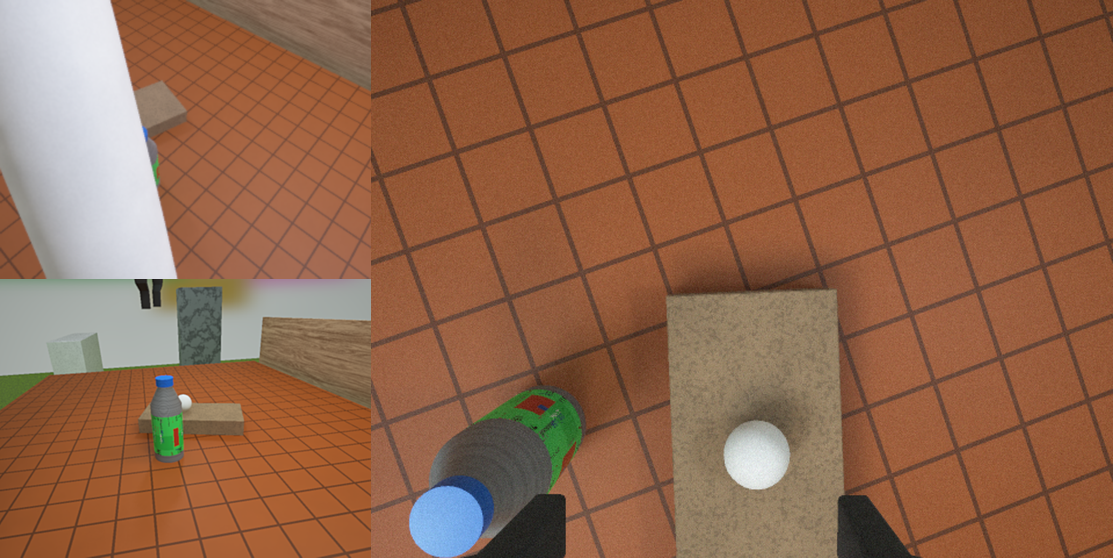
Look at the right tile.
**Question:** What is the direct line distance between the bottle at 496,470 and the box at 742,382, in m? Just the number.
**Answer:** 0.153

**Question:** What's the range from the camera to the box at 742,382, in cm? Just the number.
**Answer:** 36.9

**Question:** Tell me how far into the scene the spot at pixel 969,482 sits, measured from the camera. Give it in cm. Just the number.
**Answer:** 41.7

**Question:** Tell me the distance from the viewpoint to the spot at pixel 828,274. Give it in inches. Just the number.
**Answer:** 16.1

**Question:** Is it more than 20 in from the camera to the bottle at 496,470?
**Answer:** No.

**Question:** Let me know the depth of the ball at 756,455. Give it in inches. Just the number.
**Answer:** 13.0

